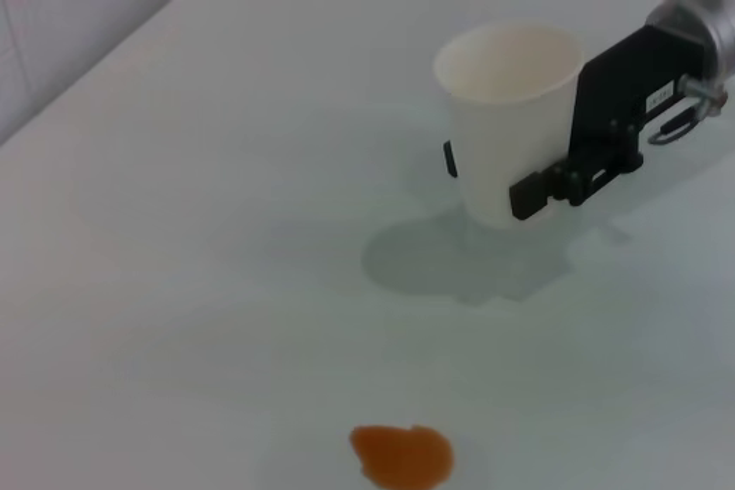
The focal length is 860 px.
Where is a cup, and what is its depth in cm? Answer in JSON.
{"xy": [505, 76], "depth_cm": 44.7}
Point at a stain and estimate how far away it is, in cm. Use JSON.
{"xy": [405, 462], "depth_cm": 40.9}
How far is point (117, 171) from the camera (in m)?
0.566
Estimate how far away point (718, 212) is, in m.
0.579
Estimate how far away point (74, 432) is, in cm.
40.8
